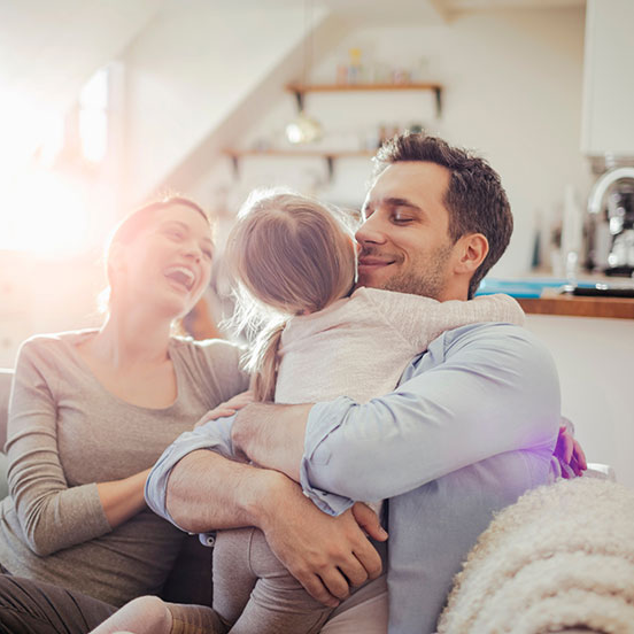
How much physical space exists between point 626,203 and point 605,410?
2010 millimetres

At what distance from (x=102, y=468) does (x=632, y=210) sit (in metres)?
3.17

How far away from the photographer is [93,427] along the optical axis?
1.54m

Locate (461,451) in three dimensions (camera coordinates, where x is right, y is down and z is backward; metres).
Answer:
(0.19, 0.18, -1.02)

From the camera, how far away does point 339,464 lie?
100 cm

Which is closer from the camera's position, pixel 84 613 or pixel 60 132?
pixel 84 613

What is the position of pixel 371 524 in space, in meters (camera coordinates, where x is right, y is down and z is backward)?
(0.08, 0.30, -1.08)

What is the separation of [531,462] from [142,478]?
712 millimetres

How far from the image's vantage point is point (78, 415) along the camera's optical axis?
5.09 feet

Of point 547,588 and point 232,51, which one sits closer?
point 547,588

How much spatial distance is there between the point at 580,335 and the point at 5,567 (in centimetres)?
160

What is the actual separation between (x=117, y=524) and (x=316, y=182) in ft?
15.6

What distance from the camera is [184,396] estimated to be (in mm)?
1621

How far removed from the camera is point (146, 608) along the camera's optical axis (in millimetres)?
1079

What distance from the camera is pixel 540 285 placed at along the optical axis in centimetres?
348

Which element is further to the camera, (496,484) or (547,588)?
(496,484)

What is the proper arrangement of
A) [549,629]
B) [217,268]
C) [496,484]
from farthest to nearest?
[217,268] > [496,484] > [549,629]

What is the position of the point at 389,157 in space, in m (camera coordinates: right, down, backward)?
(0.14, -0.31, -1.47)

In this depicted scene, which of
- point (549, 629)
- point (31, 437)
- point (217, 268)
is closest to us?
point (549, 629)

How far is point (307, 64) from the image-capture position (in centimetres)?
590

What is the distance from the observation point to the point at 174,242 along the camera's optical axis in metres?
1.69

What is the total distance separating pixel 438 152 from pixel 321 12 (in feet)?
14.2

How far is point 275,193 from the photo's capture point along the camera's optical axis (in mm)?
1353
